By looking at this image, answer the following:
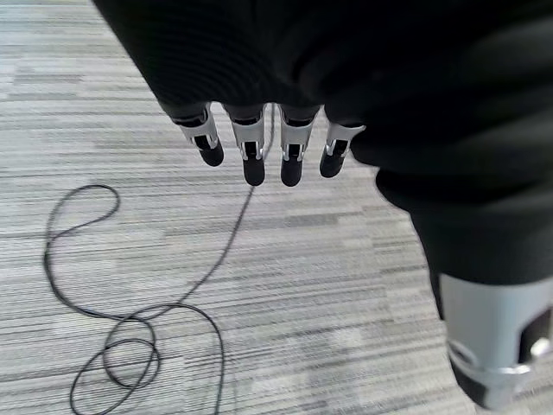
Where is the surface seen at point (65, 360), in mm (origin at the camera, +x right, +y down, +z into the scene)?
(-394, 249, 496)

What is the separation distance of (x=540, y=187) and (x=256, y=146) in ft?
0.464

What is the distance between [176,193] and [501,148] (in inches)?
27.03

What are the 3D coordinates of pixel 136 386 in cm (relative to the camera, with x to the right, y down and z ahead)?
(-26.4, 29.9, 49.9)

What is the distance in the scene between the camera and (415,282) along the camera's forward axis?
677mm

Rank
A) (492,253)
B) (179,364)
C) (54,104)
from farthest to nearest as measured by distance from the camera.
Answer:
(54,104)
(179,364)
(492,253)

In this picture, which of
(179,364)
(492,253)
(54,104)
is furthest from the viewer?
(54,104)

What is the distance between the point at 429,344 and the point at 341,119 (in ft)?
2.313

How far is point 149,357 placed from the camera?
520mm

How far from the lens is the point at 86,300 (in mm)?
541

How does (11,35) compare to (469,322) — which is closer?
(469,322)

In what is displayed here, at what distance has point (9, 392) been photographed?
0.463m

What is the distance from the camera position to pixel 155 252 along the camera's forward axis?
1.974 ft

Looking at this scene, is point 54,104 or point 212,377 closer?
point 212,377

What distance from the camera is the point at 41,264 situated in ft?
1.814

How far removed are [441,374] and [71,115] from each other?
1088 mm

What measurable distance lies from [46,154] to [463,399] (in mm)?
1106

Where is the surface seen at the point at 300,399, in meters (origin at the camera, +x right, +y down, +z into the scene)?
(0.037, 0.347, 0.536)

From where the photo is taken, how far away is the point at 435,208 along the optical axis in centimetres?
6.8

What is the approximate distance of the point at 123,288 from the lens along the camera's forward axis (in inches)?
22.08

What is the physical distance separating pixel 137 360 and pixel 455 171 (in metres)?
0.612

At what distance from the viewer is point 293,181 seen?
0.219 m
